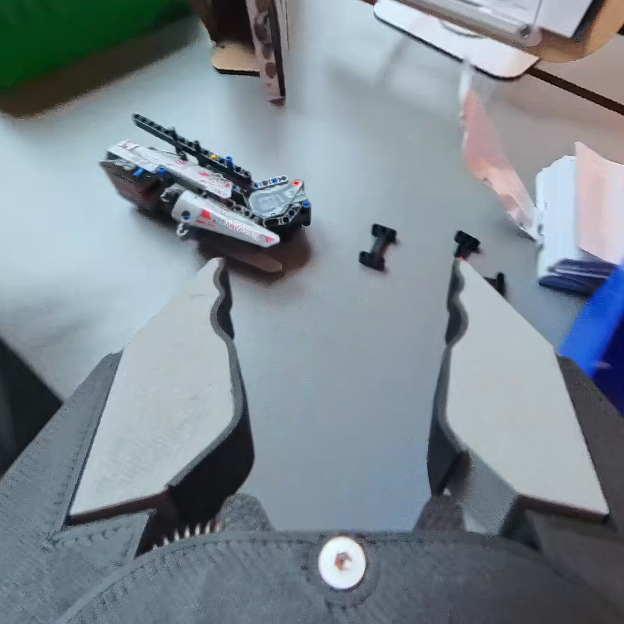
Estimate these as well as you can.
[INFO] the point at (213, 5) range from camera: 17.8 inches.
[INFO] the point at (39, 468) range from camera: 2.7 inches.
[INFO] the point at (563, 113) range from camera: 16.4 inches.
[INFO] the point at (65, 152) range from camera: 15.4 inches.
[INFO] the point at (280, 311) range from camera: 12.2 inches.
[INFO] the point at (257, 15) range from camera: 13.9 inches.
